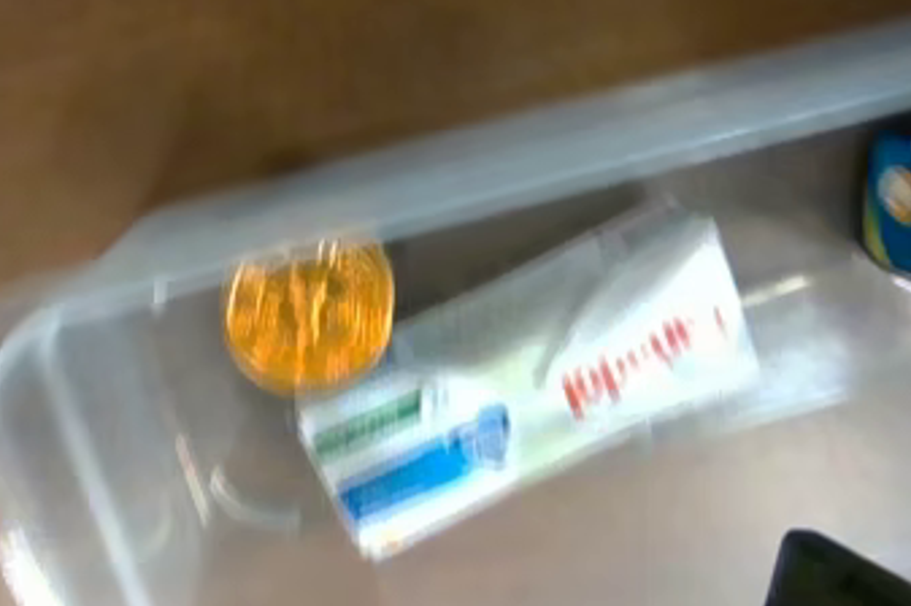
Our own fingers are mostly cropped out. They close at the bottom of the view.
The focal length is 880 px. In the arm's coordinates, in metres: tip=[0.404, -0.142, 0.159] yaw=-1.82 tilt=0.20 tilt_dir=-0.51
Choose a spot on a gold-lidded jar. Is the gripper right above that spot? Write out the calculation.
Gold-lidded jar: at (309, 301)
Spot straight below the gripper: (322, 290)
Offset right in the image ≈ -0.004 m
Offset up in the image ≈ -0.002 m
Image right, in the arm's axes = (cos(yaw), sin(yaw)) = (cos(-1.82), sin(-1.82)) = (-0.247, -0.969)
Image up, in the arm's axes = (-sin(yaw), cos(yaw)) = (0.969, -0.247)
Move = offset right * image right + offset up * image up = -0.004 * (-0.247, -0.969) + (-0.002) * (0.969, -0.247) = (-0.001, 0.004) m
New position = tip + move = (0.404, -0.142) + (-0.001, 0.004) = (0.403, -0.138) m
Distance to move = sqrt((-0.001)^2 + 0.004^2) = 0.004 m
Lined up (within 0.02 m)? 0.004 < 0.02, so yes
